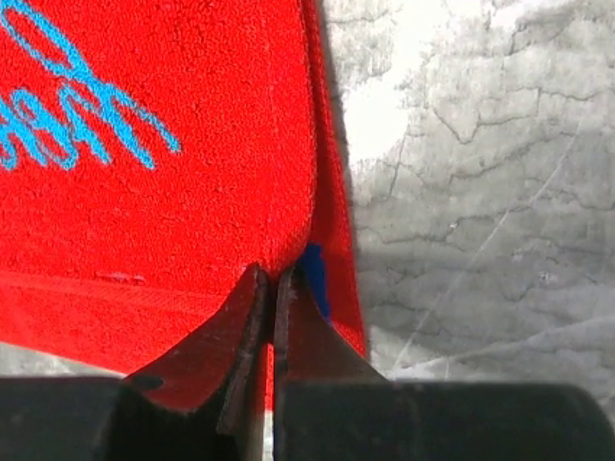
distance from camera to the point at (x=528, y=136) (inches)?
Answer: 4.3
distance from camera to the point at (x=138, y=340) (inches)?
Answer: 7.5
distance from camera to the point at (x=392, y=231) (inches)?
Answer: 5.2
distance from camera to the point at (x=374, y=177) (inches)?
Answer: 5.1
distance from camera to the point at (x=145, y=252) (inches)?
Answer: 6.6
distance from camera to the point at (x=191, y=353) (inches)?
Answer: 3.4
